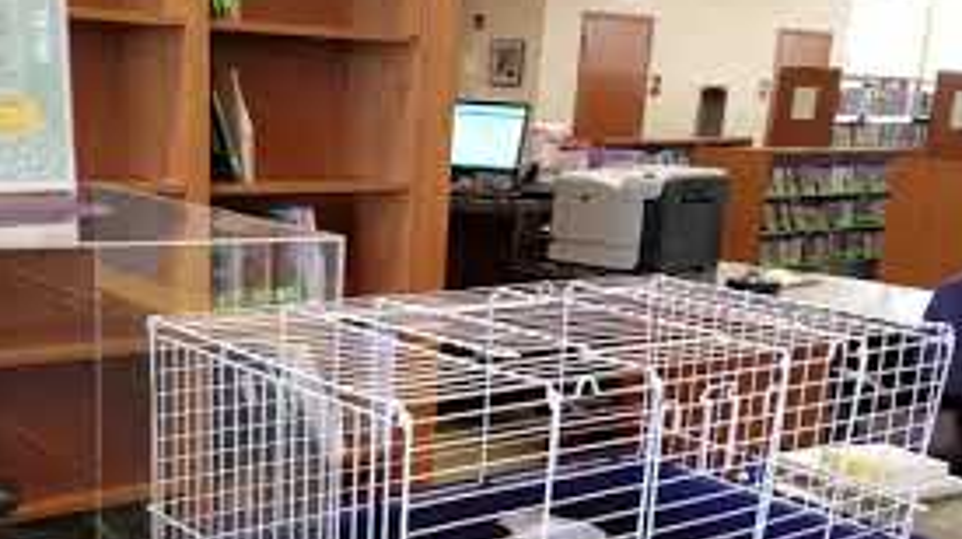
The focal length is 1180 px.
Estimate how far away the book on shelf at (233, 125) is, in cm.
301.2
